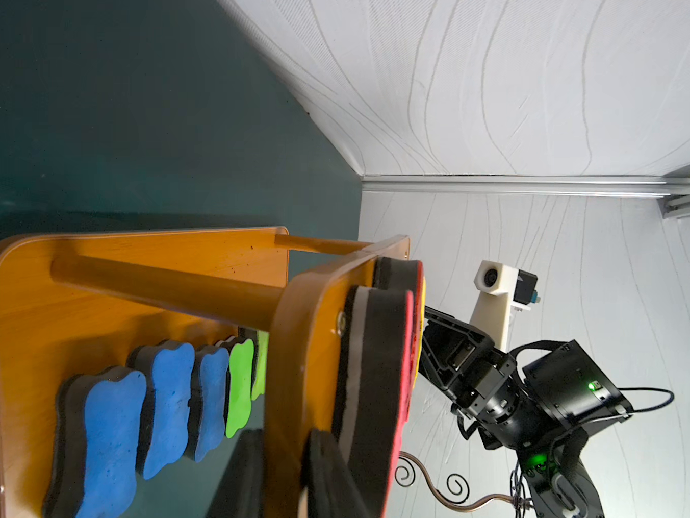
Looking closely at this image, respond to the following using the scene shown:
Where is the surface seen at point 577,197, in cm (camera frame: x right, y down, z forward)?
(46.1, -11.7, 78.9)

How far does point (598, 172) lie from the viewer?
73.5 centimetres

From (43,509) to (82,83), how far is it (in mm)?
194

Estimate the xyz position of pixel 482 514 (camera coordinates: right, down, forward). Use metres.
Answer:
(0.279, 0.502, 0.783)

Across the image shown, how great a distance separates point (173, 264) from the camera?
0.690 feet

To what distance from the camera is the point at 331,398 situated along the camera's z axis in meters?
0.10

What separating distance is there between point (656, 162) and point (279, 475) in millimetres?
807

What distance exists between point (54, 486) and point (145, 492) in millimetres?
87

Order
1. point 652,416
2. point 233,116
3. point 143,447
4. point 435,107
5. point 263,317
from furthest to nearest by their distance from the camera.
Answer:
point 652,416 > point 435,107 > point 233,116 > point 143,447 > point 263,317

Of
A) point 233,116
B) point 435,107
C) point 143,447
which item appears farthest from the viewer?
point 435,107

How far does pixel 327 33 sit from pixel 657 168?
67.3cm

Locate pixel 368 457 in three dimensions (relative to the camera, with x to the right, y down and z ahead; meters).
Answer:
(0.006, 0.055, 0.106)

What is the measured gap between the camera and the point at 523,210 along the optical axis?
80.2 cm

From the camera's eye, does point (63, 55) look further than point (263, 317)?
Yes

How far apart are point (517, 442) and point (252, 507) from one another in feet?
1.30

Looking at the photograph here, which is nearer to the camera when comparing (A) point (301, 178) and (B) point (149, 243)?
(B) point (149, 243)

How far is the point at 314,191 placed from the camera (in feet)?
1.61

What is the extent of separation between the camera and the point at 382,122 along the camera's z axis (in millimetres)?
522

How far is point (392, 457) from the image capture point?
106 mm

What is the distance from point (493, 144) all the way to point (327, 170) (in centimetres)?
27.8

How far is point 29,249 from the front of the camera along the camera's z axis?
0.12 metres

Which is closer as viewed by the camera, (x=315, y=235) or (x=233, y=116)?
(x=233, y=116)

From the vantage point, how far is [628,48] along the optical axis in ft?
1.16
